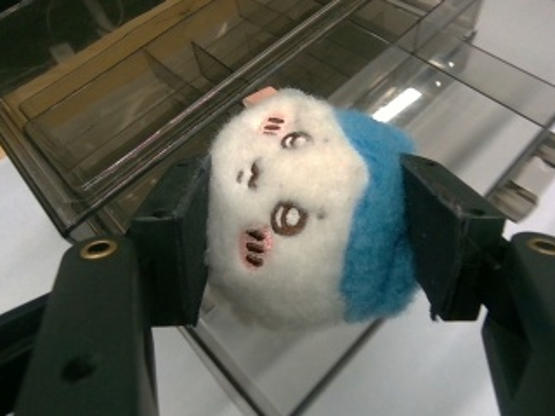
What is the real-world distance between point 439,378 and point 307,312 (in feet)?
0.36

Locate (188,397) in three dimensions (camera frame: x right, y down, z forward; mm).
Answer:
(-41, 88, 174)

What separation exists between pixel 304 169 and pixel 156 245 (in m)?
0.04

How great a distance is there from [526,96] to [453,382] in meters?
0.18

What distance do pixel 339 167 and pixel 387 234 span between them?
0.02 metres

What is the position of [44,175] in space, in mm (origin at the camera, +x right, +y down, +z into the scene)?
(-74, -10, 119)

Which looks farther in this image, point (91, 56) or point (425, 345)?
point (91, 56)

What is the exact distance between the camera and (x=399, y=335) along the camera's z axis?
0.18 meters

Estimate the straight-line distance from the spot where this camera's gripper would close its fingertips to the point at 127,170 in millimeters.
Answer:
56

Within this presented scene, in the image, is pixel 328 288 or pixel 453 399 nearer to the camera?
pixel 328 288

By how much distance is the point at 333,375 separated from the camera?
0.567 feet

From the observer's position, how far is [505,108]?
234mm

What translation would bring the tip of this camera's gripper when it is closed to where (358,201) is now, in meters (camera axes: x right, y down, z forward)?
(0.012, 0.003, -0.020)

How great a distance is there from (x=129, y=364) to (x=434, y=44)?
0.644ft

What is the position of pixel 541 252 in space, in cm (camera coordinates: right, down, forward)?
(4.9, 0.8, 6.9)

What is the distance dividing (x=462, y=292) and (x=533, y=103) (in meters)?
0.21

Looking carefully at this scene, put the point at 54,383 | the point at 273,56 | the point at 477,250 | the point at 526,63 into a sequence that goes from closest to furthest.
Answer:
the point at 54,383, the point at 477,250, the point at 273,56, the point at 526,63

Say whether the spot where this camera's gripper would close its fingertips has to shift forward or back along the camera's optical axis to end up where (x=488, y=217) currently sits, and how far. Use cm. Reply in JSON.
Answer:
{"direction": "back", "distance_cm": 3.6}

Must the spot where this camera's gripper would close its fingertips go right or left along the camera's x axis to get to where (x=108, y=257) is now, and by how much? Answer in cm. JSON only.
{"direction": "left", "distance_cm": 3.8}

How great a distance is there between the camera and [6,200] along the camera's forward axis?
0.810 ft

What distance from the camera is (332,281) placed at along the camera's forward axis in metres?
0.09

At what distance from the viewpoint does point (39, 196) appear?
0.12m

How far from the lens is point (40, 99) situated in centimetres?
19.7

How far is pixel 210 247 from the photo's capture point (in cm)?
9.7

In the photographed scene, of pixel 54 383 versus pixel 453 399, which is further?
pixel 453 399

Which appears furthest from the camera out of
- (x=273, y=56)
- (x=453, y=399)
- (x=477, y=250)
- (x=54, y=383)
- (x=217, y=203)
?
(x=453, y=399)

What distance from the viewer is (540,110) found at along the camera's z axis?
229mm
